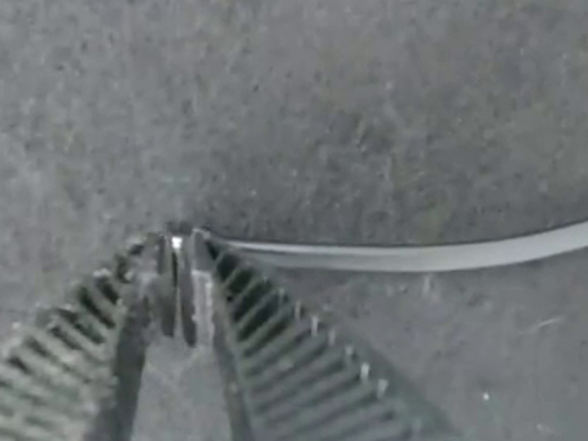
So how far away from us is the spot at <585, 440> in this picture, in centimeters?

Somewhere near 15.2cm.

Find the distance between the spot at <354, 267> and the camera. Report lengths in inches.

Approximately 5.4in.

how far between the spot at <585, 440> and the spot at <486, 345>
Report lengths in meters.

About 0.028m, straight-line.

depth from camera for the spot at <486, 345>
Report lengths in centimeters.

Approximately 14.5cm.

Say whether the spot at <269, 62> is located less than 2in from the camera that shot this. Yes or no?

No.

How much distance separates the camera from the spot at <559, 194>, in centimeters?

It's about 13.8cm away.

